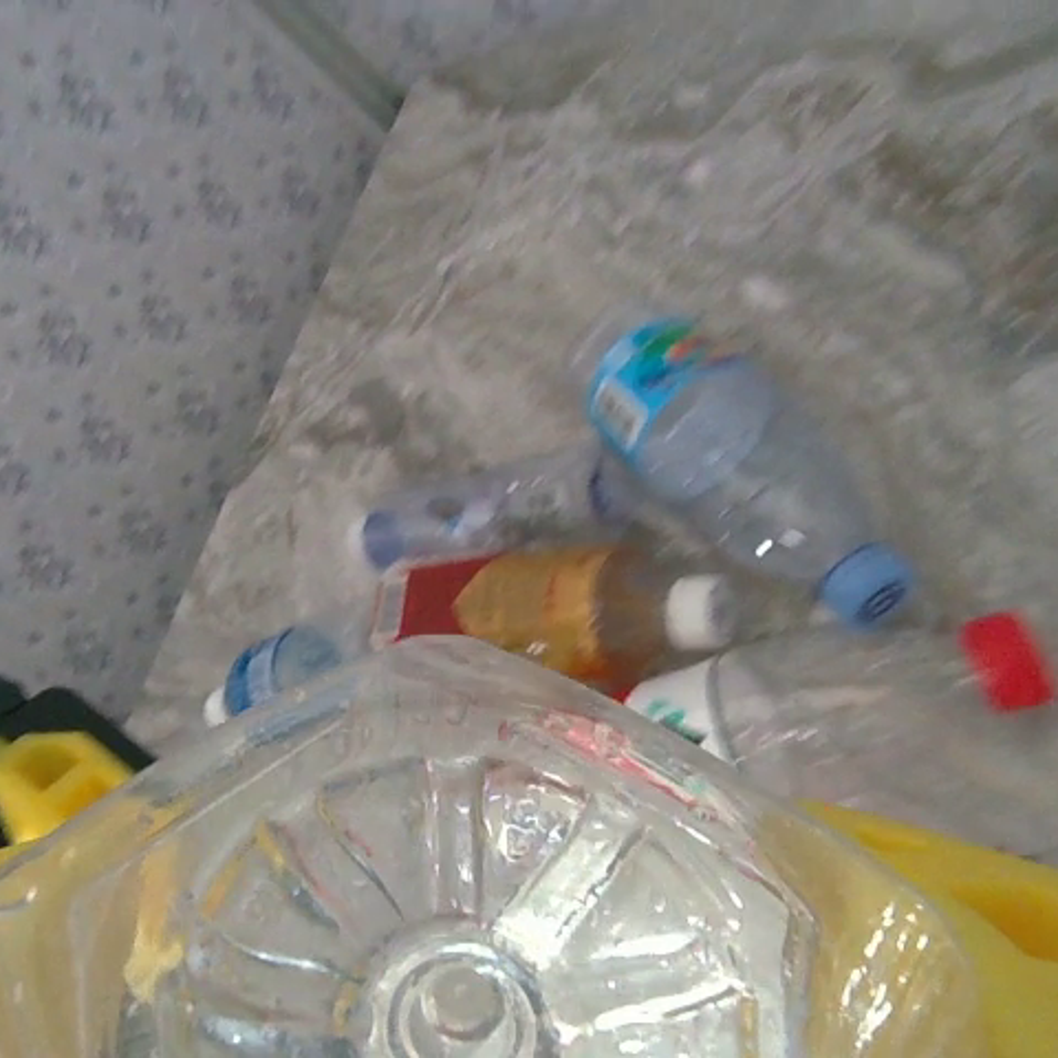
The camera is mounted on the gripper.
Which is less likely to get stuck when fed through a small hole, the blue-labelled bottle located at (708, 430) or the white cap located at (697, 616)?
the white cap
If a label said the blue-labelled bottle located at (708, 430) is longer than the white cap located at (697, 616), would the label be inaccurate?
no
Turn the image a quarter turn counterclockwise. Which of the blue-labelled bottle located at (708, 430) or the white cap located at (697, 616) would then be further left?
the blue-labelled bottle
